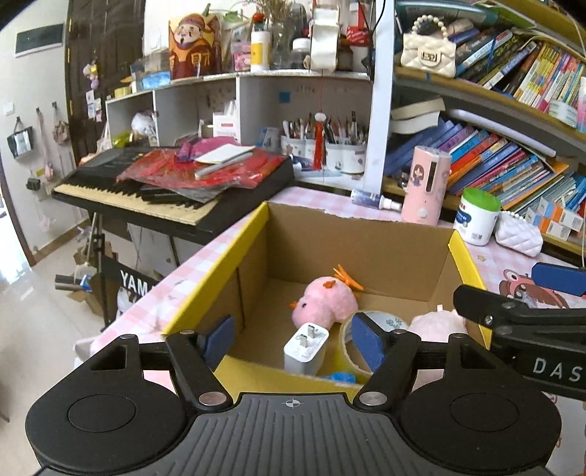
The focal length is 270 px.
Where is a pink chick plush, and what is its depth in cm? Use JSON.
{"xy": [328, 301], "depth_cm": 29.0}
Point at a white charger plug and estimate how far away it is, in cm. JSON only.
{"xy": [304, 351], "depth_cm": 22.6}
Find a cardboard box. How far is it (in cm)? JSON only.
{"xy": [410, 268], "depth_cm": 32.3}
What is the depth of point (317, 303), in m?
0.29
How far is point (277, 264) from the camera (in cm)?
36.5
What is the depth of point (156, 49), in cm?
92.4
